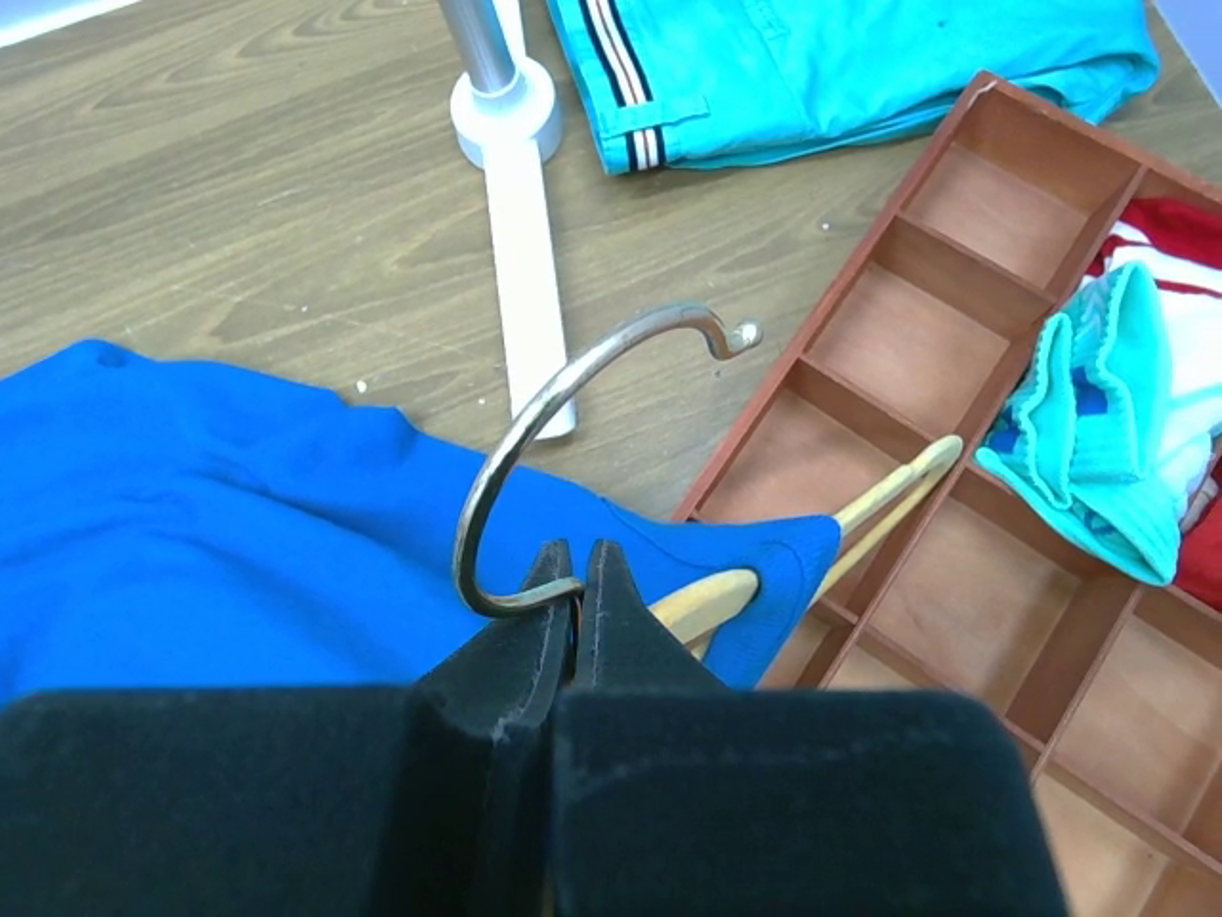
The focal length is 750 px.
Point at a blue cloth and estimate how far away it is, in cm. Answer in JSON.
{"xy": [697, 85], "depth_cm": 37.7}
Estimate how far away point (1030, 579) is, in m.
0.344
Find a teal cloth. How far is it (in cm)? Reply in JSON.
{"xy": [1075, 438], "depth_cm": 29.0}
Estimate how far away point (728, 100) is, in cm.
37.6
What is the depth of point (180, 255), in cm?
41.8
